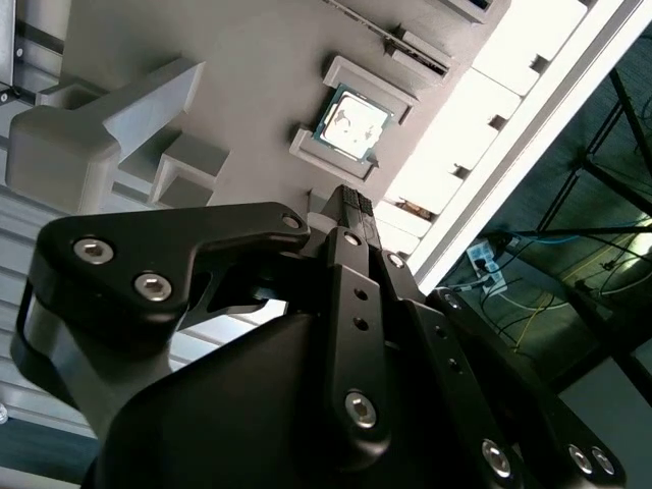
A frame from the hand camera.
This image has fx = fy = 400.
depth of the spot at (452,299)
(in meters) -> The camera is 0.124 m from the spot at (452,299).
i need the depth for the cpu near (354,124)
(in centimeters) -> The depth is 24.7 cm.
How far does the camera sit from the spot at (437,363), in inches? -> Roughly 3.3 in.
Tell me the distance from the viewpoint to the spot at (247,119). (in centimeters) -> Looks like 25.8 cm.
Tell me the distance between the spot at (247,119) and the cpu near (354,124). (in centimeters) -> My estimate is 6.9 cm.
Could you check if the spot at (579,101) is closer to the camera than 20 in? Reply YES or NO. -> YES
